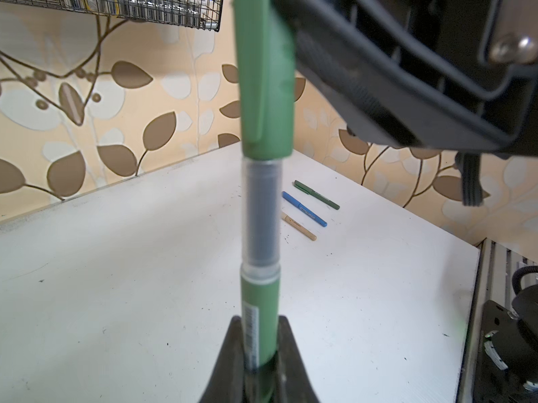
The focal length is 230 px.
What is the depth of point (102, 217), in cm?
46.5
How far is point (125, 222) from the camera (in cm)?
46.1
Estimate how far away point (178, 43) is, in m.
0.530
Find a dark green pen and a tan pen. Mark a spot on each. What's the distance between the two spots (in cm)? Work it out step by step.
Dark green pen: at (299, 185), depth ≈ 61.7 cm
Tan pen: at (288, 219), depth ≈ 51.6 cm
Offset in the image plane ≈ 8.9 cm
Depth offset = 61.7 - 51.6 = 10.1 cm
Distance = √(offset in the image plane² + depth offset²) = √(8.9² + 10.1²) = 13.5 cm
